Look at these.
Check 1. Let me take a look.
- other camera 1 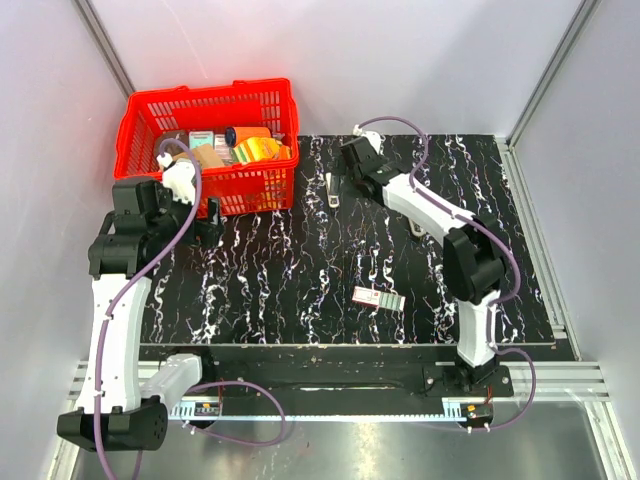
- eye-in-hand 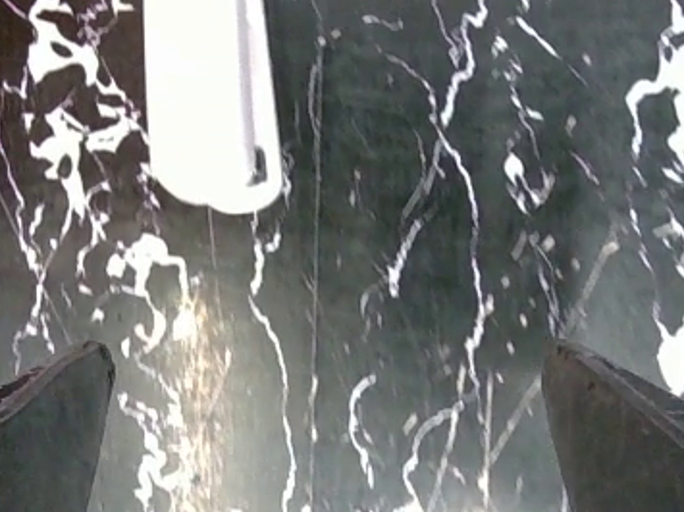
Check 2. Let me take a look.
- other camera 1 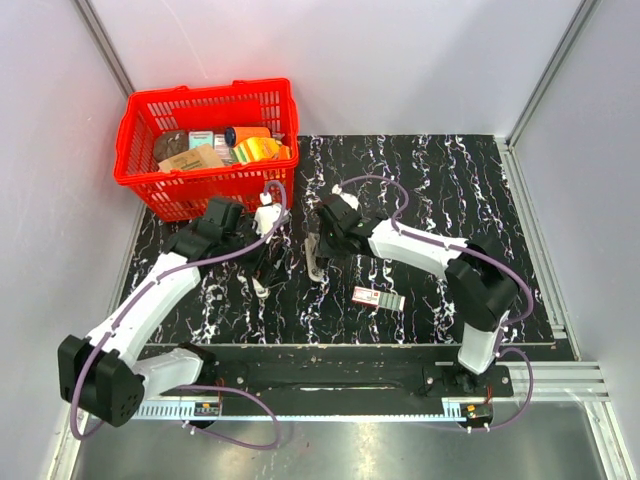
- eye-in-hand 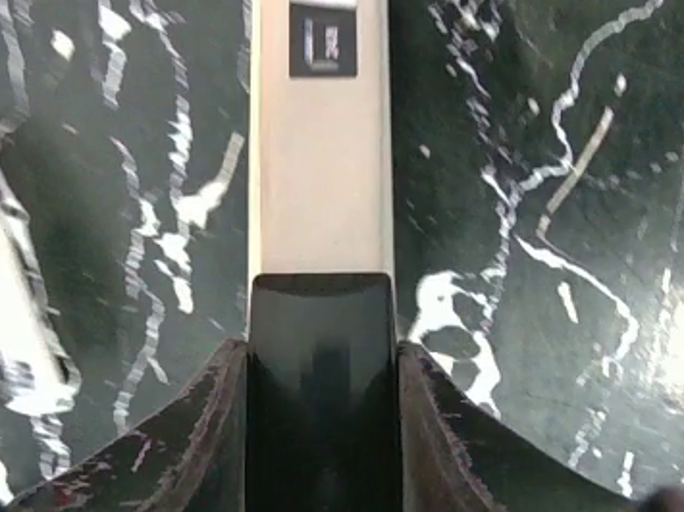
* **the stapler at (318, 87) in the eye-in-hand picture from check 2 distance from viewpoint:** 14.3 cm
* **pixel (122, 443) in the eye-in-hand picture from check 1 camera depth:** 28.5 cm
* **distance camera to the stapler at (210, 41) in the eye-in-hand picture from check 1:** 22.7 cm
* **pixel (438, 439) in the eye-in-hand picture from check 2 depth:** 9.5 cm
